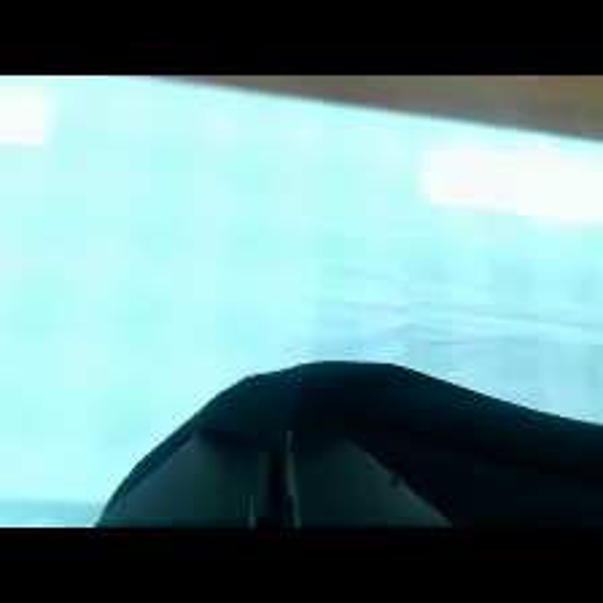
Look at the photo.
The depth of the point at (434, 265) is 56.1 cm.
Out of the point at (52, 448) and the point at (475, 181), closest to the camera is the point at (52, 448).
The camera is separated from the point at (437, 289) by 55.4 cm.
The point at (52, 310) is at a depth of 49.3 cm.
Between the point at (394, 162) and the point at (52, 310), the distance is 32.6 cm.
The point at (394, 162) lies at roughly 59.4 cm from the camera.
